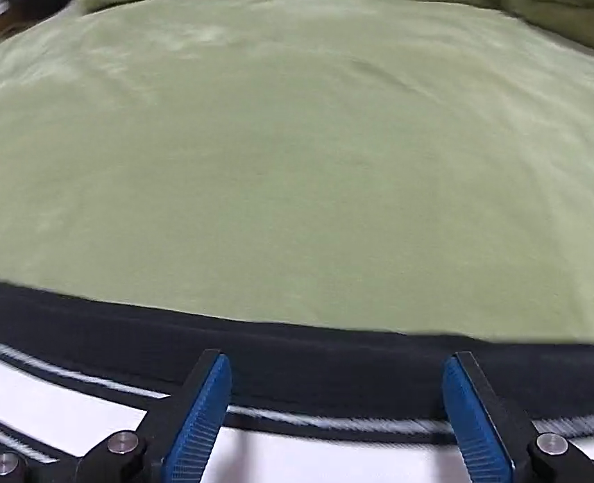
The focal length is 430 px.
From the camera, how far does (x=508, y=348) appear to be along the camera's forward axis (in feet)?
0.511

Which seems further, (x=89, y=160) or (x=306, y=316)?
(x=89, y=160)

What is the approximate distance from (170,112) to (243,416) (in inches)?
10.36

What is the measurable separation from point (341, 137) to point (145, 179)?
0.135m

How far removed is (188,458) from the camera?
0.080 m

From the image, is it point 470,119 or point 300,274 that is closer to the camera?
point 300,274

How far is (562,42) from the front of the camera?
16.01 inches

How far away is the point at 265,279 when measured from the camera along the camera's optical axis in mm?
211

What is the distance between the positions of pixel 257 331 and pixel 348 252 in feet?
0.222

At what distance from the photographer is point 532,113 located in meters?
0.294

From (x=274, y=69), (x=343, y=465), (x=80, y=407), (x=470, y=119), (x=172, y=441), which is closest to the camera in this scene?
(x=172, y=441)

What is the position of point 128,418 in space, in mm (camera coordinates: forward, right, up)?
(154, -70, -70)

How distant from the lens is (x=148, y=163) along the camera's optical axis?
28.7 cm

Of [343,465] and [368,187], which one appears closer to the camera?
[343,465]

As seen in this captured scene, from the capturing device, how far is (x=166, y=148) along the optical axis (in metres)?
0.296

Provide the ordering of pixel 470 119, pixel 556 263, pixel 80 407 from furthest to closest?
pixel 470 119 > pixel 556 263 > pixel 80 407

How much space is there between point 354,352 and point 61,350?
0.445 ft

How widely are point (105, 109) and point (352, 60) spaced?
0.231 m

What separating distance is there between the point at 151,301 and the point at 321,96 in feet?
0.676

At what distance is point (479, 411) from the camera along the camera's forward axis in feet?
0.283

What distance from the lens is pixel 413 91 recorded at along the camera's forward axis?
0.319 m

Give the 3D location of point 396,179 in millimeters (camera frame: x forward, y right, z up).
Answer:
(251, 59, 38)

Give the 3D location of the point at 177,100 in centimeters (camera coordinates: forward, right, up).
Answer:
(34.4, -10.4, 12.0)
